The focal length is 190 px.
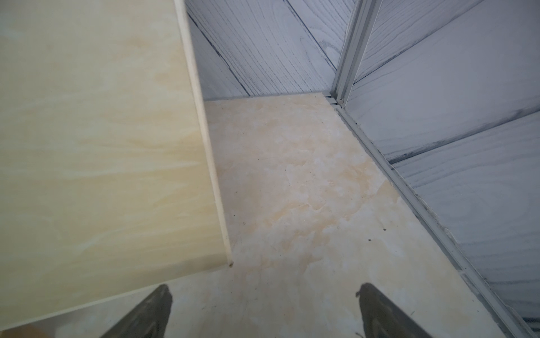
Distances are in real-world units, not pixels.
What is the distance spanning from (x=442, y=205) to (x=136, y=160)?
345mm

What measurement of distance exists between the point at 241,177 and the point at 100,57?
181mm

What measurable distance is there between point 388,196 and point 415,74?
0.19 m

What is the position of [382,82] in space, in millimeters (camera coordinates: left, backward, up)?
(-207, -337, 162)

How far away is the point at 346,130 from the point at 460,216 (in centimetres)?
18.3

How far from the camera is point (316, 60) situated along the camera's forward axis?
0.37 meters

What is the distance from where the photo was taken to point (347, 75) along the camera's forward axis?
15.18 inches

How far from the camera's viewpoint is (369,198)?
0.24 m

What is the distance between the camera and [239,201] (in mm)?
220

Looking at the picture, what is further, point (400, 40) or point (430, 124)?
point (400, 40)

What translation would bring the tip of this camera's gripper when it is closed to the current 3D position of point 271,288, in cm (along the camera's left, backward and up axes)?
(-0.4, -7.1, -3.9)

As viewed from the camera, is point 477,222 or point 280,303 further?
point 477,222

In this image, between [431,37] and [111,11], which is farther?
[431,37]

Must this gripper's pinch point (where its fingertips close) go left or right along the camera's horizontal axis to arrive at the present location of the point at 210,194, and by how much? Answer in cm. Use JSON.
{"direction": "left", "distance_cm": 3.2}

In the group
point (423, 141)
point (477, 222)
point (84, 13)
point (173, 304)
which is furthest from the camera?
point (423, 141)

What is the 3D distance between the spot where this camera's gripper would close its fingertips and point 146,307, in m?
0.05

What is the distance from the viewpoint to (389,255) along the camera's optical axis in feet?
0.64

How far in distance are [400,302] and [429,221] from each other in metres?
0.11

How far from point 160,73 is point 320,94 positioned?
0.38 m

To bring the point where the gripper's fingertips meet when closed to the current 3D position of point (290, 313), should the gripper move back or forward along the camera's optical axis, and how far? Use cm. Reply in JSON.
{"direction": "forward", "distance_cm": 6.1}

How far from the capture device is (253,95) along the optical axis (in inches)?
15.24

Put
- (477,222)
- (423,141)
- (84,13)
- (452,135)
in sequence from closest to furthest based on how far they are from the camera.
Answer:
(84,13) < (477,222) < (452,135) < (423,141)

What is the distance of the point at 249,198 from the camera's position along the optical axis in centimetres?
22.4

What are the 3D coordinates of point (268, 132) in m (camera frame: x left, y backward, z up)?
(-0.004, -0.304, 0.070)

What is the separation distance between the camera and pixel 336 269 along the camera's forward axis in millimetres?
181

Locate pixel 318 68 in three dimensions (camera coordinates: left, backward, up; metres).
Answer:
(-0.106, -0.384, 0.212)

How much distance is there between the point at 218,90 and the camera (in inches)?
14.31
